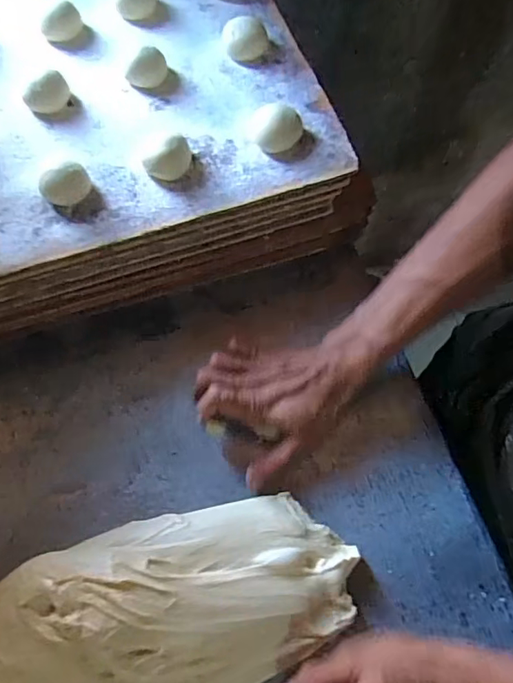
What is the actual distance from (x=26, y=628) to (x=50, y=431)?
0.165m

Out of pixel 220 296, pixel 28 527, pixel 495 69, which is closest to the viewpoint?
pixel 28 527

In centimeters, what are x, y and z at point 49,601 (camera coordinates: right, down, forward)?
(-15.6, 19.5, 37.8)

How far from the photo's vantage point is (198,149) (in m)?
0.475

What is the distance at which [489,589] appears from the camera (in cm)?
42.5

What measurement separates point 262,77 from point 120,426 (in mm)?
364

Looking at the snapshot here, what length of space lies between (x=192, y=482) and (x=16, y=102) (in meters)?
0.397

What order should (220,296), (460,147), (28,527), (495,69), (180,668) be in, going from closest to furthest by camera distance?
(180,668) → (28,527) → (220,296) → (495,69) → (460,147)

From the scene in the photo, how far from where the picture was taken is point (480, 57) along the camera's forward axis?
3.465ft

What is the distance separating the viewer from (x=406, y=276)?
0.434 m

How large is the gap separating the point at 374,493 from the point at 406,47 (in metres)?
0.857

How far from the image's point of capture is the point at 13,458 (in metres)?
0.465

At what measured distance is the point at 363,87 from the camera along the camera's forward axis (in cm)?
102.5

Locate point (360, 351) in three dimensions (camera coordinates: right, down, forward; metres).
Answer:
(0.088, 0.009, 0.443)

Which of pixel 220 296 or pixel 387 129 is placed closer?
pixel 220 296

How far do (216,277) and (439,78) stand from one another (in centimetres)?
82.0

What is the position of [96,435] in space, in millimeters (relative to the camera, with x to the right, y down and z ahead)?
(-149, 87, 471)

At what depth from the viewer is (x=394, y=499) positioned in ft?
1.493

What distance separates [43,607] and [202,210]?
1.114 feet

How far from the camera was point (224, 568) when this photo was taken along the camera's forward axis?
40.1 cm

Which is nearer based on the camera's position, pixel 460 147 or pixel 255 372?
pixel 255 372

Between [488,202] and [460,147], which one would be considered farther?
[460,147]

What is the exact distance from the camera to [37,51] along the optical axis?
1.713ft
